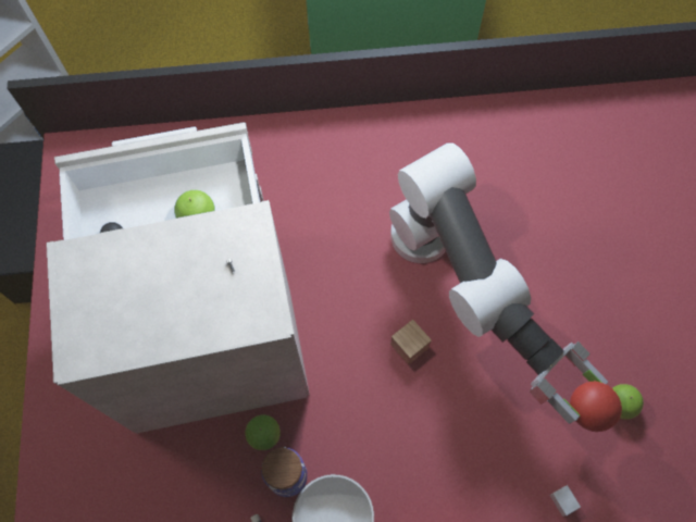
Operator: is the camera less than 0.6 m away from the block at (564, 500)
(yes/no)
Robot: no
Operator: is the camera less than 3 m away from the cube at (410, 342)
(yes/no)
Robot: yes
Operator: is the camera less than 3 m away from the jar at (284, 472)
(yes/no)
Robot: yes
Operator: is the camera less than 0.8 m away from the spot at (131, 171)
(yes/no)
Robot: no
